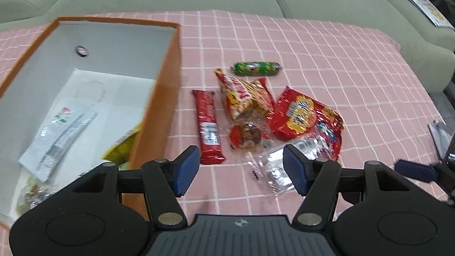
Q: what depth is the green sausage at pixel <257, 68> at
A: 40.4 cm
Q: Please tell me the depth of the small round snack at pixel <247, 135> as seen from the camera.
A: 30.1 cm
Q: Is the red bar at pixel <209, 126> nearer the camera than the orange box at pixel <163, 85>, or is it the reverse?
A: the orange box
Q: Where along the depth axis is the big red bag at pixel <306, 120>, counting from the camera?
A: 33.3 cm
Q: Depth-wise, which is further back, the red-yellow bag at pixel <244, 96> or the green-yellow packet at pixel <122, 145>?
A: the red-yellow bag
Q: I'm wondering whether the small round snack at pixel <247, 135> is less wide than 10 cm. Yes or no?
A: yes
